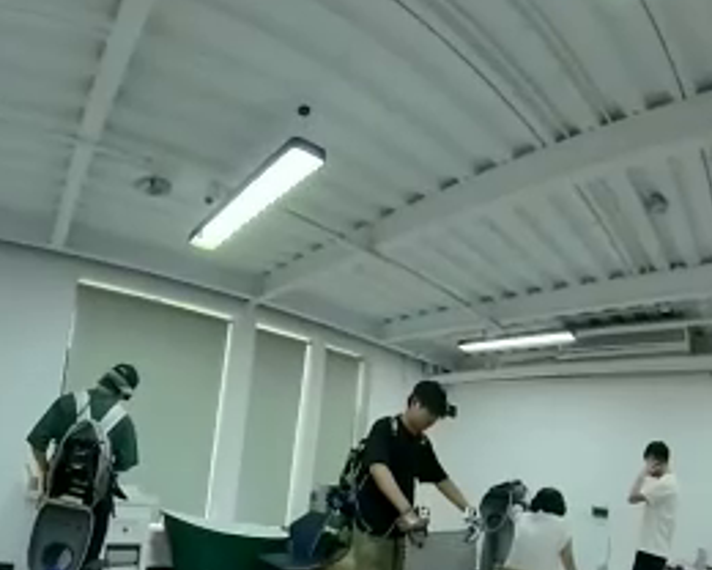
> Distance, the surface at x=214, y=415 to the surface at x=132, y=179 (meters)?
~2.480 m
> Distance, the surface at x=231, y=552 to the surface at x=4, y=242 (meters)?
~3.508 m
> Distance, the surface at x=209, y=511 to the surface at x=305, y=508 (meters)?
~1.211 m
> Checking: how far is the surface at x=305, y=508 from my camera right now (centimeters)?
~434.3 cm
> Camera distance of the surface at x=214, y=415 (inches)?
~157.2 in
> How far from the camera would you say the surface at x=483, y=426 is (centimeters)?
~582.7 cm
